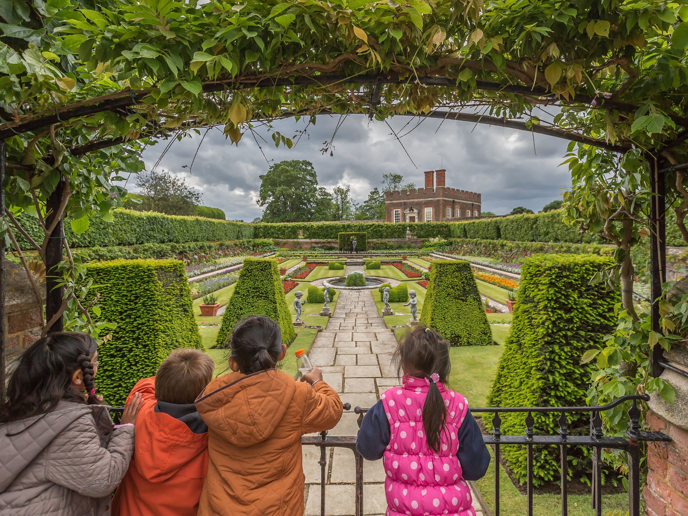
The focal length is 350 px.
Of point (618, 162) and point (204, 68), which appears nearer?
point (204, 68)

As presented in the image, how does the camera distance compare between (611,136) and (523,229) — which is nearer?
(611,136)

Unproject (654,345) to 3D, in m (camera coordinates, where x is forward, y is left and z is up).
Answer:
(1.81, -1.66, -0.47)

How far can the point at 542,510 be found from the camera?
2706mm

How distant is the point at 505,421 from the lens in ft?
11.2

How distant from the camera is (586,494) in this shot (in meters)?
2.86

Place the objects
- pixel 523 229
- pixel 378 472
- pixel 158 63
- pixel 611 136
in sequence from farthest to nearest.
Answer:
1. pixel 523 229
2. pixel 378 472
3. pixel 611 136
4. pixel 158 63

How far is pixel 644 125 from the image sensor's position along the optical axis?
4.38ft

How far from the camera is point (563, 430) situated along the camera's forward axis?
5.79ft

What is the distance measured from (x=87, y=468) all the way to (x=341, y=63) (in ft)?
5.94

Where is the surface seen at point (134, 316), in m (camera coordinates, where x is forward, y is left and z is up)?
(3.98, 2.37, -0.67)

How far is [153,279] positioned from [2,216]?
2677 mm

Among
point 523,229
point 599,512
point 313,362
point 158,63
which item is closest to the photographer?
point 158,63

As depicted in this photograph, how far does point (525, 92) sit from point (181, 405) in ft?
6.51

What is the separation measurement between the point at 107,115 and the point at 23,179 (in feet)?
2.05

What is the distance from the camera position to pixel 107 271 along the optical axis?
13.2 ft

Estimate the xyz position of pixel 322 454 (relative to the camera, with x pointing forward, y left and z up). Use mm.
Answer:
(1815, 113, -1031)

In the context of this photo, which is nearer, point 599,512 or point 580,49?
point 580,49

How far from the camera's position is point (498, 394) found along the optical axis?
3.63 metres

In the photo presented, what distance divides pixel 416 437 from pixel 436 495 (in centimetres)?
22

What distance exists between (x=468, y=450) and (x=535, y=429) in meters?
2.24

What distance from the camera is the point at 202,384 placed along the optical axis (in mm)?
1465

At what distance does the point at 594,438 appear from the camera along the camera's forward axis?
1768mm
